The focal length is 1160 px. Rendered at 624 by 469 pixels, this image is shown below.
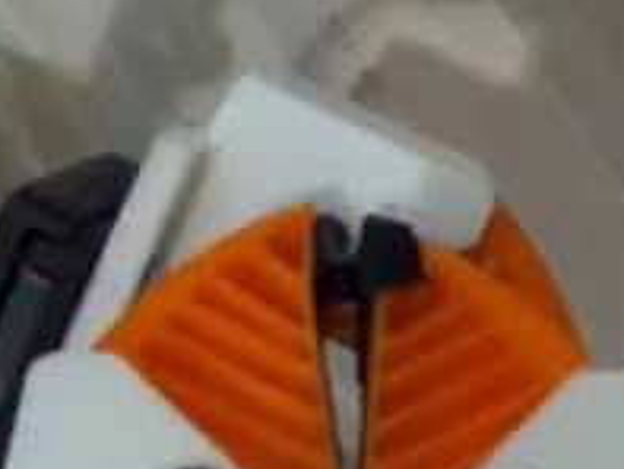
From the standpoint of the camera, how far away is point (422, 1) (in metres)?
0.373

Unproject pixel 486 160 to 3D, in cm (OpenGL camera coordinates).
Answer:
(5.7, 2.5, -38.0)

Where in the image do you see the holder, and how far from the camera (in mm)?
[324, 150], 207 mm

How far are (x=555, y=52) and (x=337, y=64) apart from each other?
0.234 feet

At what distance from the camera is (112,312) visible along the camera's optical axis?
201 millimetres

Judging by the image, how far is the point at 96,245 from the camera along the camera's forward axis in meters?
0.205

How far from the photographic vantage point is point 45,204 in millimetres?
204

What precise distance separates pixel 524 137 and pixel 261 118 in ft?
0.616

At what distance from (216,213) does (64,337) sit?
0.113 feet

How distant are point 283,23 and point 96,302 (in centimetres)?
20.2

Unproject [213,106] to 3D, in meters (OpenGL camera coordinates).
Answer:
(-0.033, 0.044, -0.394)

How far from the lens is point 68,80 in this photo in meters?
0.403

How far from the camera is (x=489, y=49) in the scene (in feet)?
1.221

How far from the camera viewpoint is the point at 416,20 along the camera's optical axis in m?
0.375

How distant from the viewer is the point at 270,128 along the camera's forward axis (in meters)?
0.206
